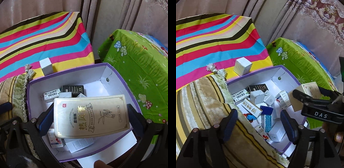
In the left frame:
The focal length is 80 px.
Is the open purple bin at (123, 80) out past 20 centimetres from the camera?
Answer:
yes
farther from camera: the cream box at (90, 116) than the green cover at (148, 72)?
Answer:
no
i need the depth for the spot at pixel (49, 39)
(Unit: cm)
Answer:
37.9 centimetres
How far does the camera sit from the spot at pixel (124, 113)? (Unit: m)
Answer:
0.088 metres
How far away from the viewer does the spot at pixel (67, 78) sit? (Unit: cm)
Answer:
27.7 centimetres
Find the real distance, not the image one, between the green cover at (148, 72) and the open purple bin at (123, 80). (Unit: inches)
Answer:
6.7 inches
